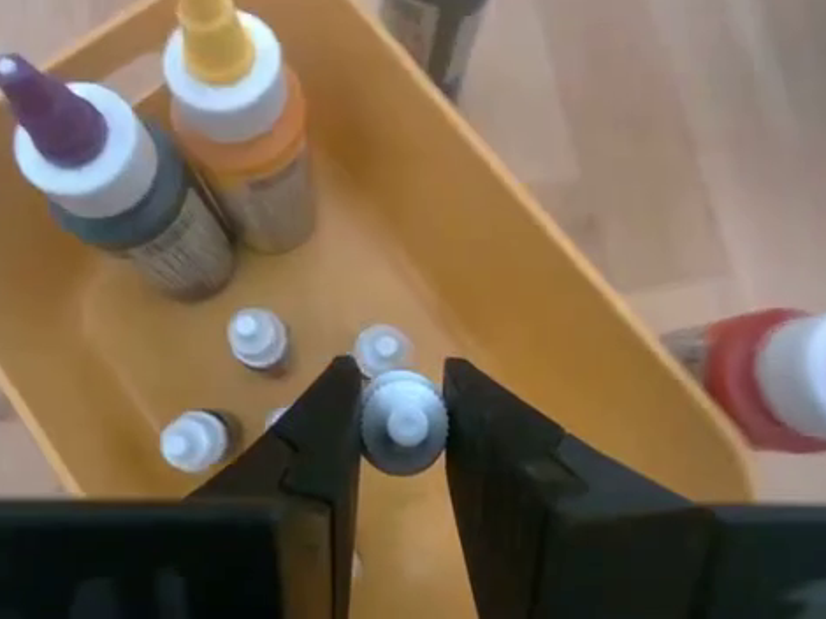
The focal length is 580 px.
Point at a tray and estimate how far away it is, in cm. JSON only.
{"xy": [438, 255], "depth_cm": 19.5}
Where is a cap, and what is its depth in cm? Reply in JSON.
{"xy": [58, 116], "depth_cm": 11.3}
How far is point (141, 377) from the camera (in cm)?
20.9
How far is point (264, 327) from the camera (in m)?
0.172
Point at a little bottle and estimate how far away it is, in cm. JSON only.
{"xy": [97, 160], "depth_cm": 12.3}
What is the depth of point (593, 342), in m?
0.149
